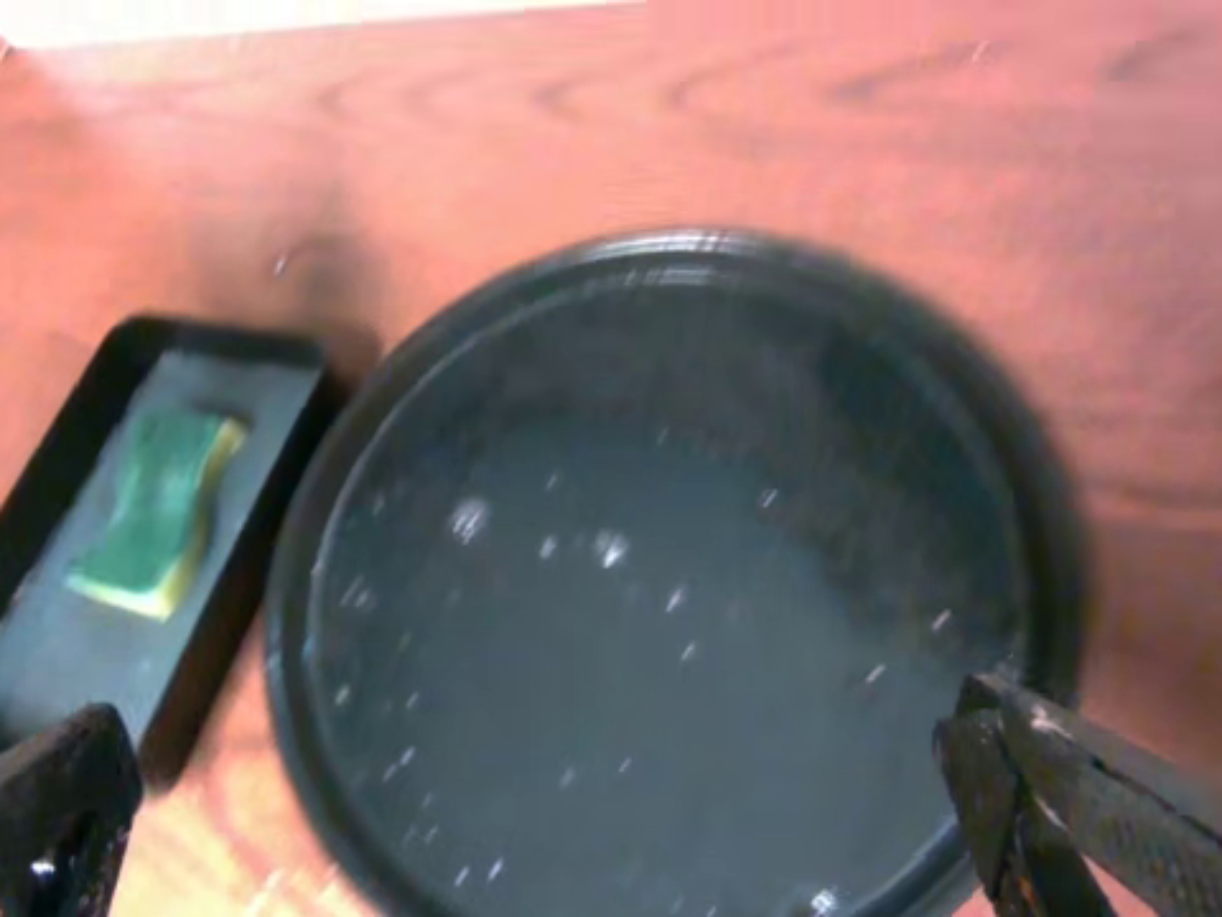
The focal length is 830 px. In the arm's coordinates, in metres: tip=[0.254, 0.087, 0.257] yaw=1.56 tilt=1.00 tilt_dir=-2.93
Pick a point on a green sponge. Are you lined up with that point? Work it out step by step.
Green sponge: at (159, 510)
Going straight down, the gripper lands at: (745, 887)
Offset right in the picture ~ -0.299 m
Offset up in the picture ~ 0.192 m
Picture right, in the arm's axes = (cos(yaw), sin(yaw)) = (cos(1.56), sin(1.56)) = (0.011, 1.000)
Picture up, in the arm's axes = (-sin(yaw), cos(yaw)) = (-1.000, 0.011)
Move = offset right * picture right + offset up * picture up = -0.299 * (0.011, 1.000) + 0.192 * (-1.000, 0.011) = (-0.195, -0.297) m
Goal = tip + move = (0.254, 0.087) + (-0.195, -0.297) = (0.059, -0.210) m
Length of the move = sqrt((-0.195)**2 + (-0.297)**2) = 0.355 m
Lined up (within 0.02 m)? 0.355 >= 0.02, so no
